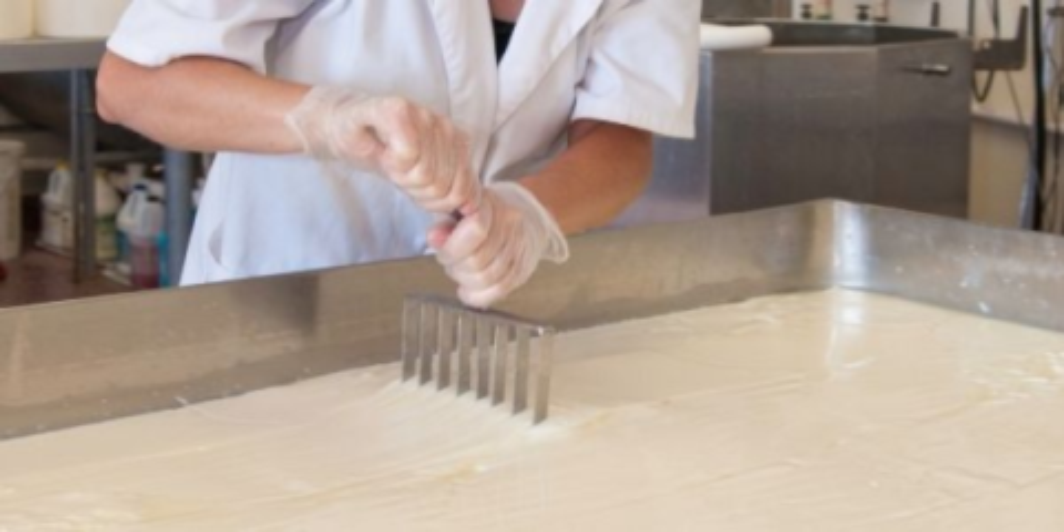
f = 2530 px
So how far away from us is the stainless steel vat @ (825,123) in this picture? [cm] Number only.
435.6

